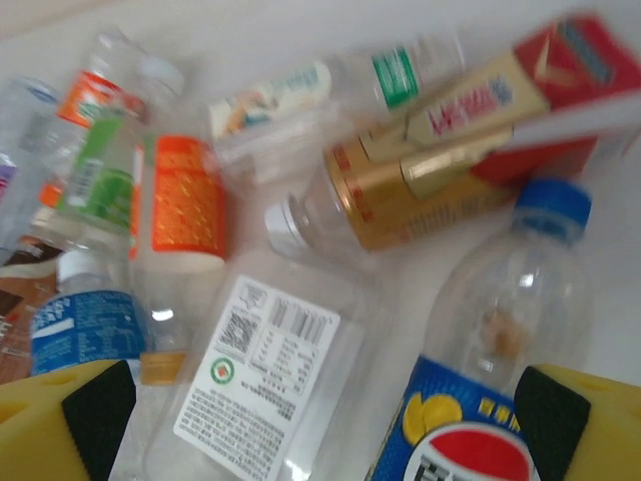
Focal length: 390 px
Q1. What depth would a depth sensor at the camera report for the spot at 133,158, in metres?
A1. about 0.256 metres

Q2. In this picture, how far from the camera is the spot at 547,123, in metres?
A2. about 0.164 metres

Q3. Depth to the spot at 155,187, please. (in metres)
A3. about 0.235 metres

